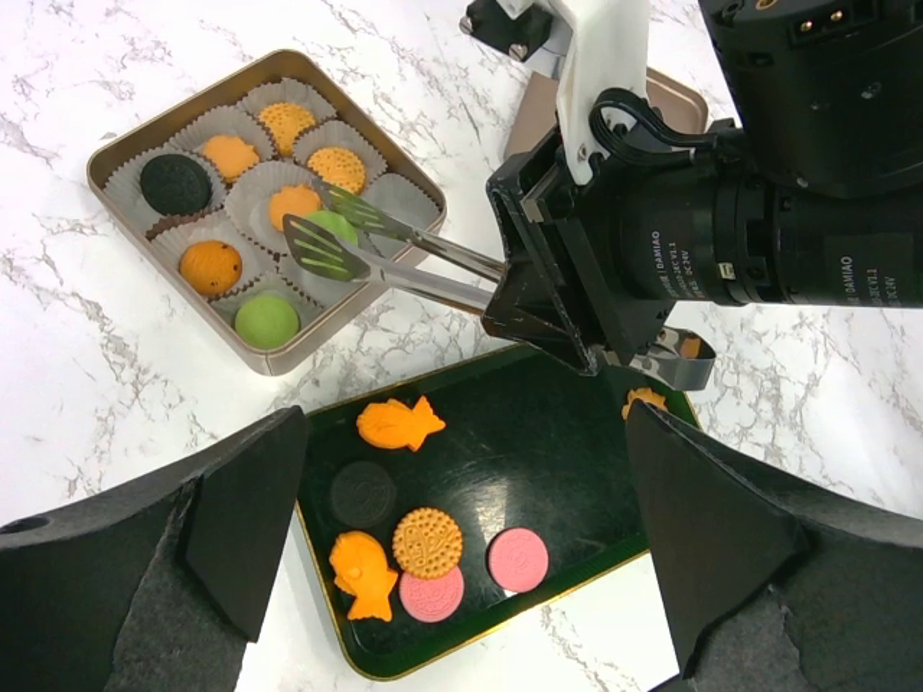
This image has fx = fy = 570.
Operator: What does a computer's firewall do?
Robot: It monitors network traffic and blocks connections that its rules don't allow.
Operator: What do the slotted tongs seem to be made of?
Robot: They seem to be made of shiny metal.
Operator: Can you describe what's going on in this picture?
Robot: A robot arm is using slotted tongs to handle a round green piece over a square tin lined with paper cups. Below it, a dark green tray holds more biscuit-like pieces, some round and some shaped like fish. Everything sits on a white marbled surface.
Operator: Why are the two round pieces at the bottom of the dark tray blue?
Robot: They aren't blue; the two round pieces there are pink.
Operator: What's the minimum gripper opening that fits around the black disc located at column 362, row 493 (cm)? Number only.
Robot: 4.5
